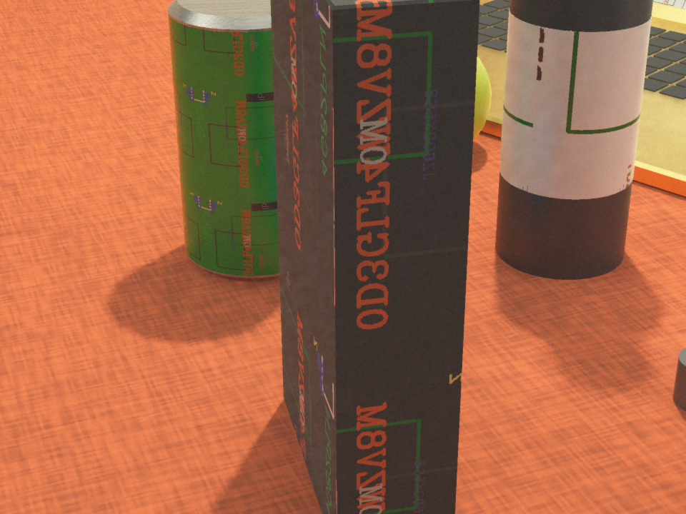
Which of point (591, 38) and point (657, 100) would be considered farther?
point (657, 100)

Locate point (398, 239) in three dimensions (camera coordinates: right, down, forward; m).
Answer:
(0.015, -0.005, 0.341)

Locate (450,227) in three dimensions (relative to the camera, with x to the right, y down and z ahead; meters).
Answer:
(0.030, -0.008, 0.343)

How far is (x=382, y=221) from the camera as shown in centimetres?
33.7

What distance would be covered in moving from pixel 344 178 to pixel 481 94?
33.4 cm

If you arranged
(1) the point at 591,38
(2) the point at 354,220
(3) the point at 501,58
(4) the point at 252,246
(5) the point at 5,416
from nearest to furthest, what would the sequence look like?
(2) the point at 354,220 → (5) the point at 5,416 → (1) the point at 591,38 → (4) the point at 252,246 → (3) the point at 501,58

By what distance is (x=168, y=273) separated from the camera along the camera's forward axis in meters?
0.56

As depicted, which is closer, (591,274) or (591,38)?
(591,38)

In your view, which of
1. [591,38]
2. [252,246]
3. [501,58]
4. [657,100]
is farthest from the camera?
[501,58]

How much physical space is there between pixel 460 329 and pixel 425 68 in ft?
0.27

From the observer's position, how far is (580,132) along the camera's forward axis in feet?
1.70

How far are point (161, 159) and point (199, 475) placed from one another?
28.4 cm

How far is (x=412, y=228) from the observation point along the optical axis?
0.34 meters

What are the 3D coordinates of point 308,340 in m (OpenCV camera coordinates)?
(-0.011, 0.027, 0.398)

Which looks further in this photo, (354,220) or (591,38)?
(591,38)

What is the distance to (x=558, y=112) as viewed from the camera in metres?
0.52

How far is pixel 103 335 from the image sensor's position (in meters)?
0.51

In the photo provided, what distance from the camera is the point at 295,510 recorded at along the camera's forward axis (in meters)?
0.41

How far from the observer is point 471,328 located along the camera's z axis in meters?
0.52

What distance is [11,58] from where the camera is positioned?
829mm

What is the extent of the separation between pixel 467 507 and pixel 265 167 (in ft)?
0.59

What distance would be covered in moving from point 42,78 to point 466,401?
1.447ft

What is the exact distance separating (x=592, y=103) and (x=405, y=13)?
0.22m
